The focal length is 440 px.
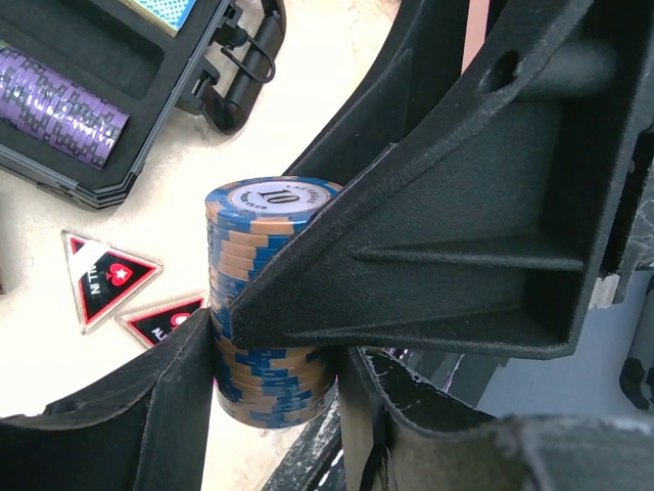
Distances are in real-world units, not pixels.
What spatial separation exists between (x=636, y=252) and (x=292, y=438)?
0.31 meters

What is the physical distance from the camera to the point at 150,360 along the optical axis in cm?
9.6

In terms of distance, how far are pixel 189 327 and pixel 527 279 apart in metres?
0.09

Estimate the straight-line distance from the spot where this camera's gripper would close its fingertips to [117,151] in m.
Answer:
0.18

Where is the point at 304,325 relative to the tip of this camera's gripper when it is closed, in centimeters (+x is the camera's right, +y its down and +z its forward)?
(1.0, -0.5, -3.9)

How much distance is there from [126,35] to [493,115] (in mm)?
273

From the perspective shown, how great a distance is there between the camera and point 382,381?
8.8 cm

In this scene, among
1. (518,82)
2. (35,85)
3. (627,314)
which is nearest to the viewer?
(518,82)

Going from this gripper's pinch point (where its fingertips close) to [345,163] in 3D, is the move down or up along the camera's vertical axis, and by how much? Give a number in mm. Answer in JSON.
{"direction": "up", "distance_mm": 51}

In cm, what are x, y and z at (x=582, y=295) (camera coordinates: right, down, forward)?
(5.7, 1.1, 10.2)

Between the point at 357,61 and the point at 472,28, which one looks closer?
the point at 472,28

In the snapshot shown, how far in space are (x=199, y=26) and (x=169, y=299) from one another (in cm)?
19.2

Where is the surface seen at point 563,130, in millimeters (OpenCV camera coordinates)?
(51, -25, 98)

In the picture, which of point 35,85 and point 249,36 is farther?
point 249,36

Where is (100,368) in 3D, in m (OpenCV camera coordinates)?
(-0.153, 0.083, 0.287)

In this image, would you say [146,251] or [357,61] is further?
[357,61]

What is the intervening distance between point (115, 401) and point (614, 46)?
11.2 cm

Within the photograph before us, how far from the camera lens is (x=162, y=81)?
278mm

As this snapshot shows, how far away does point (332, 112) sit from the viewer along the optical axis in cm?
41.8

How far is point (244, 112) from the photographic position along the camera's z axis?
346mm

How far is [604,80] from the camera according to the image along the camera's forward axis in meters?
0.09

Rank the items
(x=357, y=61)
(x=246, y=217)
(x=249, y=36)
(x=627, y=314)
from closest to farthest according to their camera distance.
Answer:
(x=246, y=217), (x=249, y=36), (x=357, y=61), (x=627, y=314)

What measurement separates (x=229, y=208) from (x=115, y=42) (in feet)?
0.80

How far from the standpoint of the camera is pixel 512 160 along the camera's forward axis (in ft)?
0.33

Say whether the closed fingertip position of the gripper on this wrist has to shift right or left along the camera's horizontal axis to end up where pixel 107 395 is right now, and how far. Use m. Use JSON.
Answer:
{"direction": "left", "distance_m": 0.023}

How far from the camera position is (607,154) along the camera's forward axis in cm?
9.1

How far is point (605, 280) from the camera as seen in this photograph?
0.366 feet
